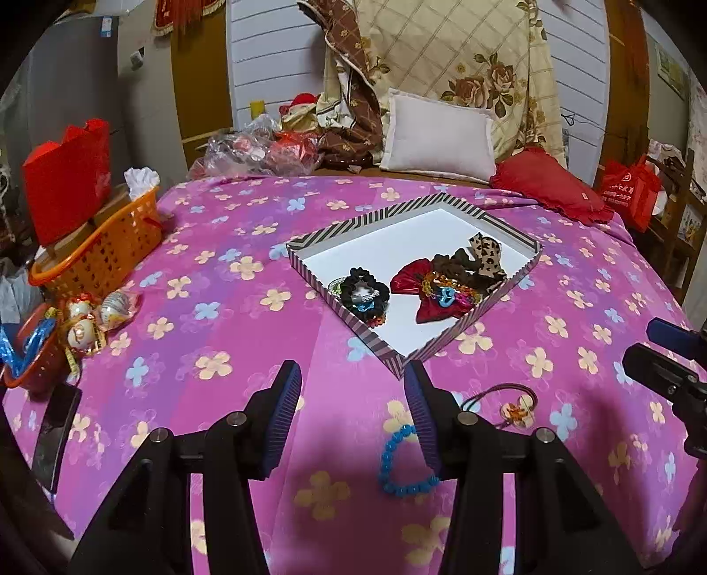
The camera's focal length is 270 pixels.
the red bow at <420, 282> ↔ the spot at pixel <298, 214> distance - 11.7 in.
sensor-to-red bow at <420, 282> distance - 12.5 in.
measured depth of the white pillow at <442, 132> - 30.6 in.
